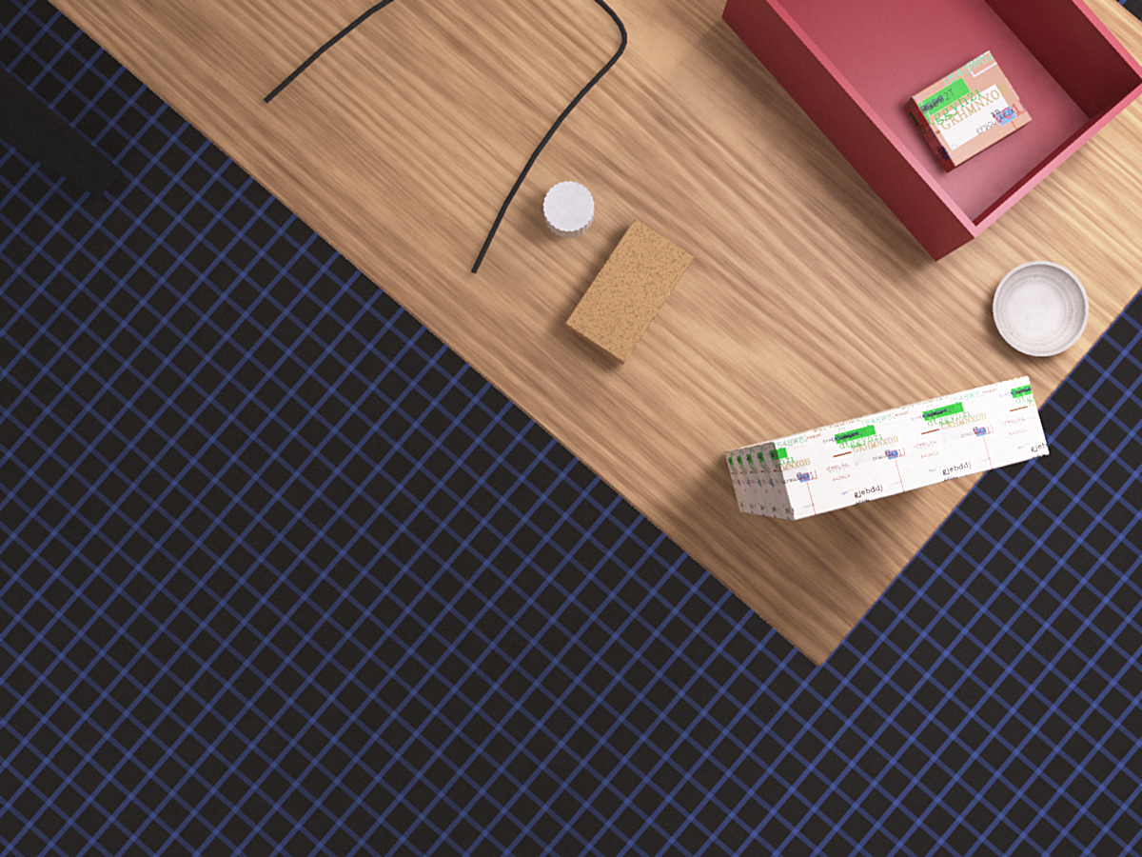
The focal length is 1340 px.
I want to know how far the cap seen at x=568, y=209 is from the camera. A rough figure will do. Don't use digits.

One hundred twenty centimetres

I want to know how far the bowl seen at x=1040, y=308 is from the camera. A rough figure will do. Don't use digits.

One hundred twenty-two centimetres

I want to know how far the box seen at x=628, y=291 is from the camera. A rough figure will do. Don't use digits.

One hundred twenty centimetres

